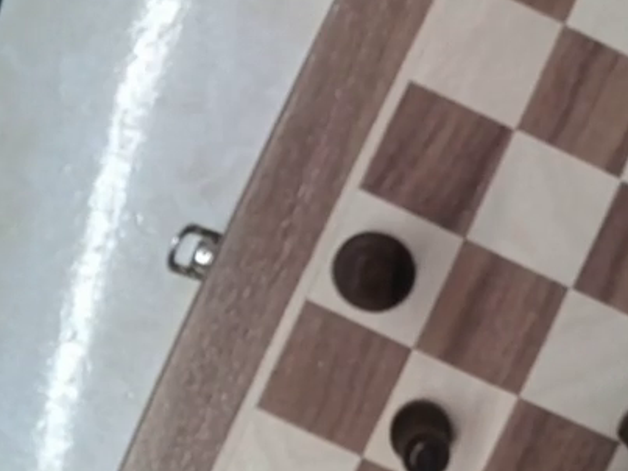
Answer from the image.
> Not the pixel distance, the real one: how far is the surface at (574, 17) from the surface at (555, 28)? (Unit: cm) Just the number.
0.6
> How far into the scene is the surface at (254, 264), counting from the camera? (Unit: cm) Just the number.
20.1
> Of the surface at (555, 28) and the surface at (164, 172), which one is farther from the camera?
surface at (164, 172)
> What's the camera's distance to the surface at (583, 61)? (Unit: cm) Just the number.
19.4
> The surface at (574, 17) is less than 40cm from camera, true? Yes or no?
yes
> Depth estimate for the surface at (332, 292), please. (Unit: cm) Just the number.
19.9
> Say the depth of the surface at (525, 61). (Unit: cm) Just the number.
19.5
